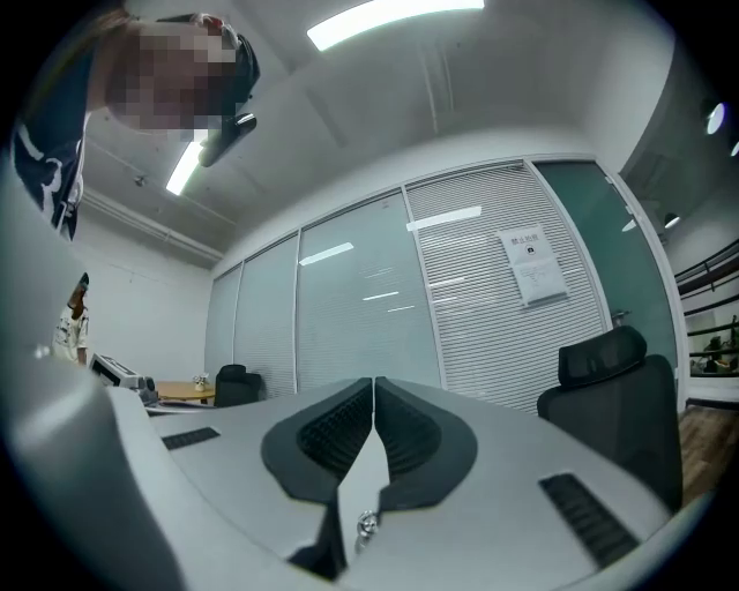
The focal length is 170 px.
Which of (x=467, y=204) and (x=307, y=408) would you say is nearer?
(x=307, y=408)

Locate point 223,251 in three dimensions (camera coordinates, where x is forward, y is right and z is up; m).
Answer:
(2.379, -2.525, 0.726)

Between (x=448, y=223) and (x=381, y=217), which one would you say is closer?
(x=448, y=223)

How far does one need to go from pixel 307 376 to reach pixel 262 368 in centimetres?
56.1

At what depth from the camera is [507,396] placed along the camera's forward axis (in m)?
0.711

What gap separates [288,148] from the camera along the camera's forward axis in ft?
5.699

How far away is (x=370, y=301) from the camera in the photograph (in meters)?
1.157

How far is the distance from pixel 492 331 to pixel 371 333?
0.711 meters

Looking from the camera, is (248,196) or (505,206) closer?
(505,206)

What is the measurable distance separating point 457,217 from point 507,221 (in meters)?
0.335

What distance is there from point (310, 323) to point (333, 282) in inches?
14.45

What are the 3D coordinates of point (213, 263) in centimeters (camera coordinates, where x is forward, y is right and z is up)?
(242.1, -281.3, 53.3)

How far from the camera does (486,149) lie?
1113 millimetres

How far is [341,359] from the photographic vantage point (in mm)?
1124

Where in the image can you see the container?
(366, 526)

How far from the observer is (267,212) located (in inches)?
81.11

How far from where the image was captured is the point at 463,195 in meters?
1.097

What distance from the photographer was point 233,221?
2334 millimetres
